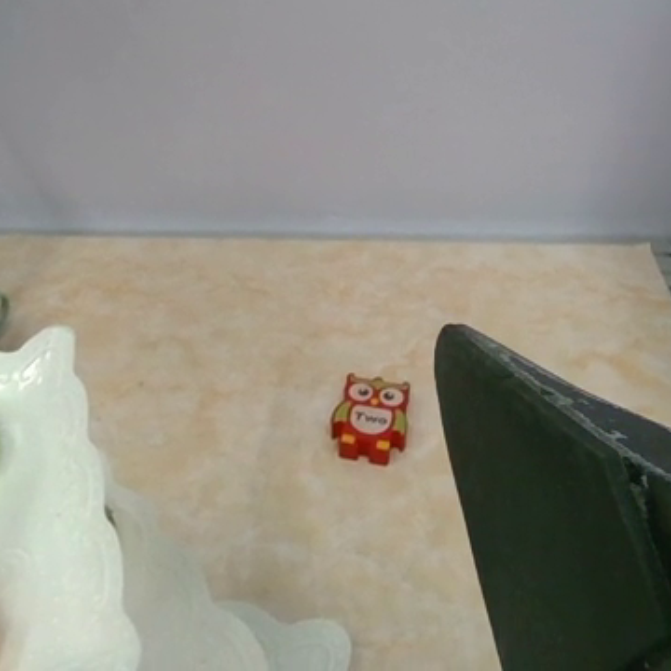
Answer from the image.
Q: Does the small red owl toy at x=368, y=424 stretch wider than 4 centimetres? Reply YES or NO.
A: YES
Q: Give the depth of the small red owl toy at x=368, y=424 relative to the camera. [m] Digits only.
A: 0.587
